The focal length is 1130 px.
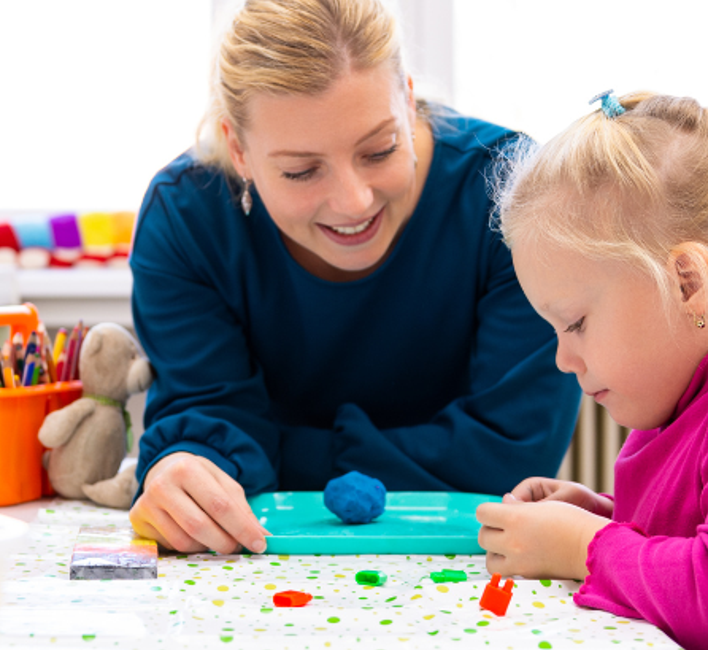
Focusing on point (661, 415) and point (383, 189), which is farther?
point (383, 189)

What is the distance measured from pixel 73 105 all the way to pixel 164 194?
1.19 m

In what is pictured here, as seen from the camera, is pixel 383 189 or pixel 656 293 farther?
pixel 383 189

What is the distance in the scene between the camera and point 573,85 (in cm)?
239

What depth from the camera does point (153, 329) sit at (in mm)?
1220

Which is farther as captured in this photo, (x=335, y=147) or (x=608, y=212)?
(x=335, y=147)

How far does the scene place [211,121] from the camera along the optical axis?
1.23 metres

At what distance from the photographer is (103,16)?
234 centimetres

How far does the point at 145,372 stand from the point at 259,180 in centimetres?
24

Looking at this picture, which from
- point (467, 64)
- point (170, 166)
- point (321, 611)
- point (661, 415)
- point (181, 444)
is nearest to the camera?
point (321, 611)

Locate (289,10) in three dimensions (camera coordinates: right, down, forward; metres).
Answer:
(-0.06, -0.30, 1.10)

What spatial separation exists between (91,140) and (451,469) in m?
1.46

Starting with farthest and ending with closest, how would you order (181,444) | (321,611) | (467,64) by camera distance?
(467,64)
(181,444)
(321,611)

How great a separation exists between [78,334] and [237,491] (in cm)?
39

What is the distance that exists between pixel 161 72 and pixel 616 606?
6.12 feet

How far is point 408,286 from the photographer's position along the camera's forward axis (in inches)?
49.2

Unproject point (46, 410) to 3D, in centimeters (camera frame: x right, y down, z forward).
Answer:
(-32, 9, 116)

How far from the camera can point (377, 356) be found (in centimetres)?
128

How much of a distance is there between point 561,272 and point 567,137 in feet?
0.37

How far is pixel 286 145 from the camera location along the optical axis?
1.08 metres

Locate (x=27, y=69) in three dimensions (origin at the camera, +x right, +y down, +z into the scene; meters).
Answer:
(-0.68, -0.53, 2.34)

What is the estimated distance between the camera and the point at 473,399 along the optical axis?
1179 mm

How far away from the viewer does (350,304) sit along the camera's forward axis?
49.2 inches
